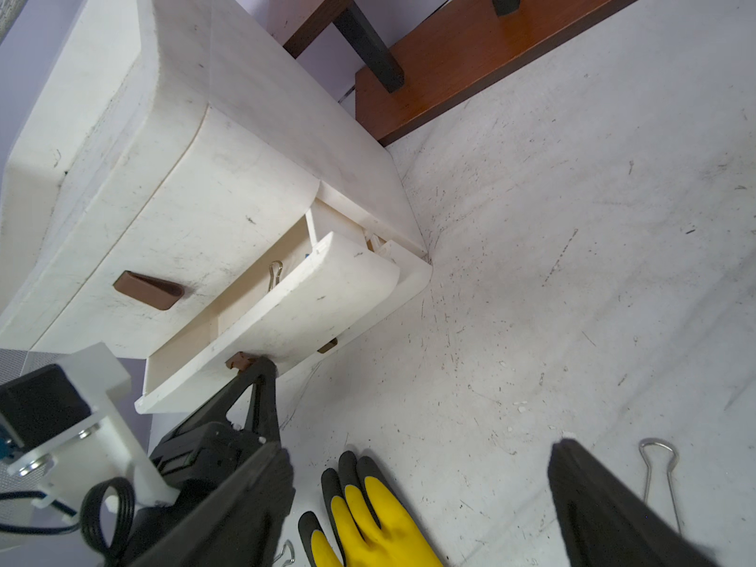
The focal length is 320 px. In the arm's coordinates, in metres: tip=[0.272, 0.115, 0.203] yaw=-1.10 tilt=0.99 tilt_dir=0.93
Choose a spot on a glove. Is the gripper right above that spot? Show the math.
Glove: at (375, 530)
Where the gripper would land: (557, 431)
Error right in the image ≈ -0.154 m
Error up in the image ≈ -0.076 m
Image right, in the arm's axes = (cos(yaw), sin(yaw)) = (cos(-1.10), sin(-1.10)) = (0.454, -0.891)
Image up, in the arm's axes = (-sin(yaw), cos(yaw)) = (0.891, 0.454)
Move = error right × image right + error up × image up = -0.154 × (0.454, -0.891) + (-0.076) × (0.891, 0.454) = (-0.138, 0.103) m
New position = tip + move = (0.272, 0.115) + (-0.138, 0.103) = (0.134, 0.218) m
Length of the move = √((-0.138)² + 0.103²) = 0.172 m
Lined up (within 0.02 m)? 0.172 ≥ 0.02, so no
